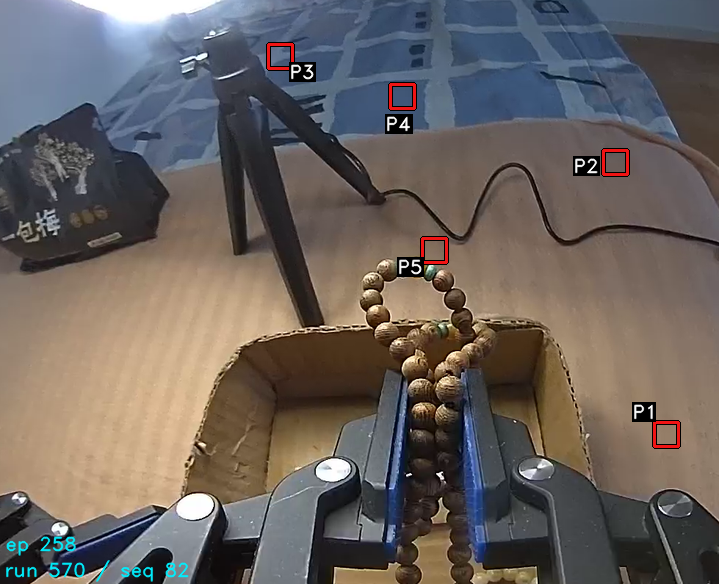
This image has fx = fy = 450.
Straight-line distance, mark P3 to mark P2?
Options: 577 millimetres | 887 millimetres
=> 577 millimetres
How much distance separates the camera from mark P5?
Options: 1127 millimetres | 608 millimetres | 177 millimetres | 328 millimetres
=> 328 millimetres
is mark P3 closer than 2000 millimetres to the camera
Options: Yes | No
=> Yes
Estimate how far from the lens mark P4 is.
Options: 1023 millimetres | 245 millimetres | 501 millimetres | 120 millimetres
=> 501 millimetres
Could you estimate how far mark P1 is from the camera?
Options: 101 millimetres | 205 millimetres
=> 205 millimetres
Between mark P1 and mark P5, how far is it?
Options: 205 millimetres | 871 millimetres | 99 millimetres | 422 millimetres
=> 205 millimetres
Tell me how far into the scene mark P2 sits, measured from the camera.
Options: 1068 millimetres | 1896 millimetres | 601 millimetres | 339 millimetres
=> 339 millimetres
